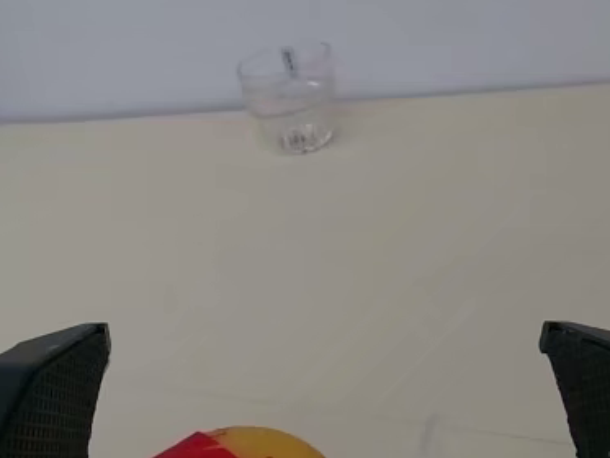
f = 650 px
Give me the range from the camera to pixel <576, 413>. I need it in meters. 0.095 meters.
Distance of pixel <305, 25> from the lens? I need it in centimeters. 62.8 centimeters.
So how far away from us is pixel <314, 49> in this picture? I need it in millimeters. 613 millimeters.
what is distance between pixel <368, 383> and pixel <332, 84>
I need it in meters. 0.327 meters.
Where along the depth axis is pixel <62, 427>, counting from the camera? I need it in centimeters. 7.7 centimeters.
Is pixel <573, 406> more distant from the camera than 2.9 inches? Yes.
